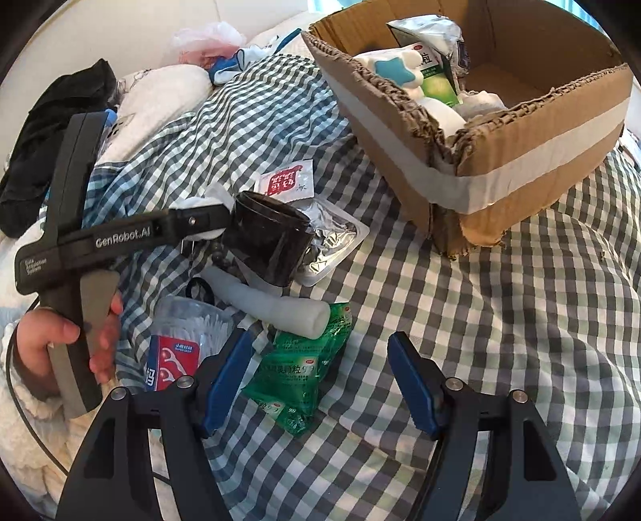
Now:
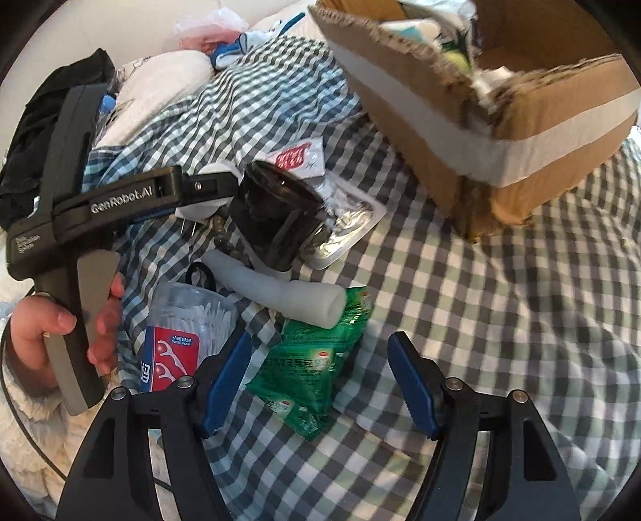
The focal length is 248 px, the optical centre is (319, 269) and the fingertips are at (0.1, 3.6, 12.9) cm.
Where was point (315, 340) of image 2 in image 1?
[303, 349]
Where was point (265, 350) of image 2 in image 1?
[258, 358]
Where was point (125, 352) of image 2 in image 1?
[127, 360]
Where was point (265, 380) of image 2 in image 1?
[258, 385]
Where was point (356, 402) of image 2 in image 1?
[339, 405]
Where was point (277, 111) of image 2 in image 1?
[272, 132]
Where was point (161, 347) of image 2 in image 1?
[165, 353]
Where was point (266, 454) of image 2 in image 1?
[259, 452]
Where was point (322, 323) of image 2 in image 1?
[309, 334]
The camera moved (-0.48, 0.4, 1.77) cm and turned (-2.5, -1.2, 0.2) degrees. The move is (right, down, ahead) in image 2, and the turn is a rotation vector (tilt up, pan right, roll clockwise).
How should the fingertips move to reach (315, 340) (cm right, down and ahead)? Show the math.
Match in image 1: (303, 349)
Lens distortion: small
Corrected for the turn = (303, 349) rotated by (2.5, 1.2, -0.2) degrees = (309, 337)
Parallax in x = 309 - 315 = -6 px, too small to triangulate
Depth: about 13.2 cm
Right of the camera = (x - centre x) * depth / focal length = (315 - 319) * 13.2 / 248 = -0.2 cm
Down from the camera = (y - centre y) * depth / focal length = (340 - 269) * 13.2 / 248 = 3.8 cm
From the fingertips = (right, down, depth) - fingertips = (-0.2, 3.8, 13.2) - (0.1, 3.6, 12.9) = (-0.3, 0.2, 0.3) cm
Is that point where the fingertips would close? yes
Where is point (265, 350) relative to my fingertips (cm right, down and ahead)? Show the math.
Match in image 1: (258, 358)
Lens distortion: small
Corrected for the turn = (258, 358) rotated by (2.5, 1.2, -0.2) degrees = (265, 346)
Parallax in y = 346 - 350 = -4 px, too small to triangulate
Depth: about 15.8 cm
Right of the camera: about -3.7 cm
Down from the camera: about 5.4 cm
From the fingertips = (right, down, depth) - fingertips = (-3.7, 5.4, 15.8) - (0.1, 3.6, 12.9) = (-3.8, 1.8, 2.9) cm
Is that point where the fingertips would close? no
